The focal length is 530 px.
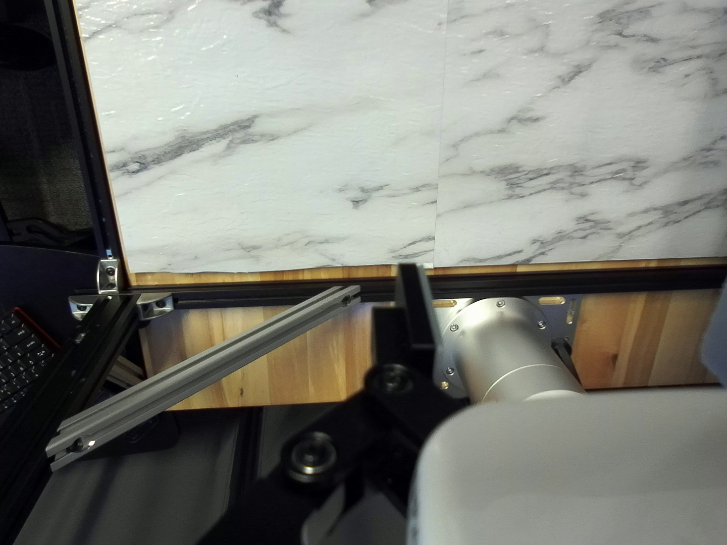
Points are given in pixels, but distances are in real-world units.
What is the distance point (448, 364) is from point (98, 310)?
1.185ft

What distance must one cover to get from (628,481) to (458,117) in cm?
46.3

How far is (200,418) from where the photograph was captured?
1.063 metres

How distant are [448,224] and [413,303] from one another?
0.425 metres

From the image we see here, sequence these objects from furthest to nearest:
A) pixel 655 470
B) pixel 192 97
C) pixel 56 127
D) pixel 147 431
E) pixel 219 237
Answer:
1. pixel 56 127
2. pixel 147 431
3. pixel 219 237
4. pixel 192 97
5. pixel 655 470

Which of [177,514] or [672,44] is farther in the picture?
[177,514]

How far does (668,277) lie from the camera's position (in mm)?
578

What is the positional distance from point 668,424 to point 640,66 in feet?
1.672

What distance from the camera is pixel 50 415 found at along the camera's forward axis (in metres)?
0.343

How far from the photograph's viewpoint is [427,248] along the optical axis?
0.545m

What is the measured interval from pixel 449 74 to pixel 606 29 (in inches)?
5.58

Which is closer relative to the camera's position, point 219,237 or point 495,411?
point 495,411

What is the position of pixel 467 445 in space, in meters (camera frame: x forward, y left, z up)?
(0.072, -0.014, -0.023)

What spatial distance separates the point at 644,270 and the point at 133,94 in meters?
0.536

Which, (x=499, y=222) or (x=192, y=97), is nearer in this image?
(x=192, y=97)

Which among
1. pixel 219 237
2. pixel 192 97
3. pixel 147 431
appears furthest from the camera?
pixel 147 431

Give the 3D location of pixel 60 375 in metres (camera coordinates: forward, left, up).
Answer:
(0.377, 0.217, -0.074)

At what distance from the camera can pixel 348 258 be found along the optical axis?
54.1 centimetres

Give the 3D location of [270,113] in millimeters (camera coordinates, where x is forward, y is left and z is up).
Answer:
(475, 83, 142)

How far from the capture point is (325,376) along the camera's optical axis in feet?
1.983

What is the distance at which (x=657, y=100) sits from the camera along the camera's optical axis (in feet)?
1.654

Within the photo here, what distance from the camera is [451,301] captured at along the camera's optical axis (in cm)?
56.2

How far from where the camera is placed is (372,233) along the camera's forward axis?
0.533 metres
